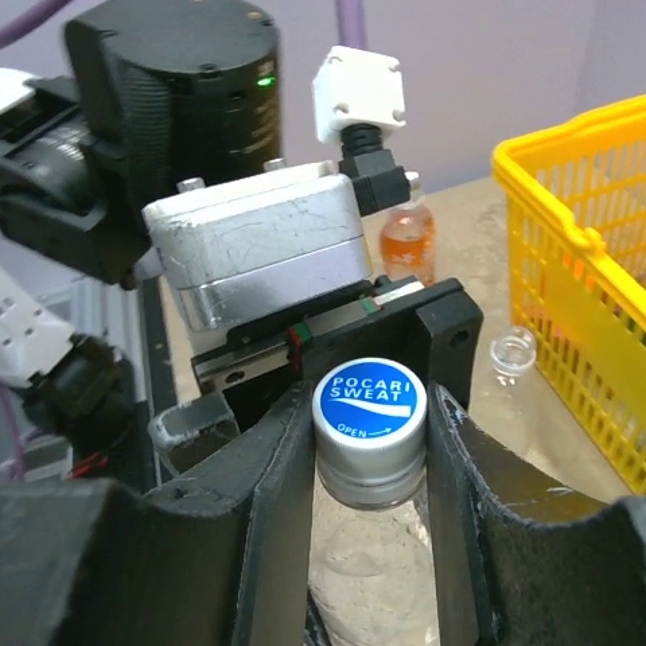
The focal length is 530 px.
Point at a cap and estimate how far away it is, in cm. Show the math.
Position in the image: (370, 400)
Edge pixels: (369, 358), (369, 508)
Span in the image = 508 − 358 = 150 px
True span ≈ 3.5 cm
Depth = focal length × true span / span in the image = 530 × 3.5 / 150 = 12.4 cm
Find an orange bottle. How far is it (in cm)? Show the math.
Position in the image: (409, 228)
Edge pixels: (381, 233), (435, 233)
Span in the image = 435 − 381 = 54 px
True span ≈ 5.2 cm
Depth = focal length × true span / span in the image = 530 × 5.2 / 54 = 51.0 cm
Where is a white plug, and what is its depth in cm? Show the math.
Position in the image: (358, 84)
Edge pixels: (314, 97), (403, 89)
Span in the image = √((403 − 314)² + (97 − 89)²) = 89 px
True span ≈ 2.1 cm
Depth = focal length × true span / span in the image = 530 × 2.1 / 89 = 12.5 cm
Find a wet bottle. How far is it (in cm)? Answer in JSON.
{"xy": [370, 559], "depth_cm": 46.4}
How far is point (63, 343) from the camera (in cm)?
47.3
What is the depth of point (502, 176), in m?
0.46
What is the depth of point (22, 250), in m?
0.70
